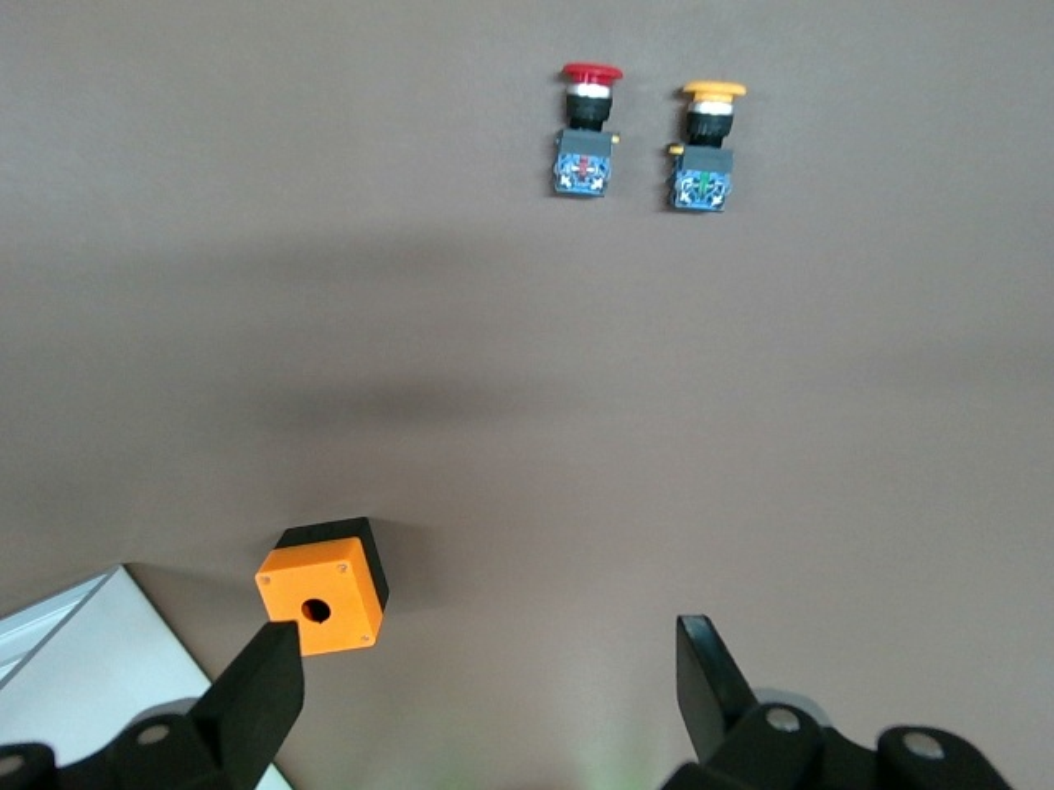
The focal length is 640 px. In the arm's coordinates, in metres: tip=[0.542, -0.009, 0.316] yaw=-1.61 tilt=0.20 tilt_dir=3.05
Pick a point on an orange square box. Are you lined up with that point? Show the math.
Orange square box: at (321, 586)
Where the gripper would land: (516, 341)
Offset right in the image: about -0.143 m
Offset up in the image: about -0.168 m
Image right, in the arm's axes = (cos(yaw), sin(yaw)) = (cos(-1.61), sin(-1.61)) = (-0.039, -0.999)
Image up, in the arm's axes = (-sin(yaw), cos(yaw)) = (0.999, -0.039)
Move = offset right * image right + offset up * image up = -0.143 * (-0.039, -0.999) + (-0.168) * (0.999, -0.039) = (-0.162, 0.149) m
Target = tip + move = (0.542, -0.009) + (-0.162, 0.149) = (0.380, 0.140) m
Distance to move = sqrt((-0.162)^2 + 0.149^2) = 0.220 m
Lined up (within 0.02 m)? 0.220 >= 0.02, so no
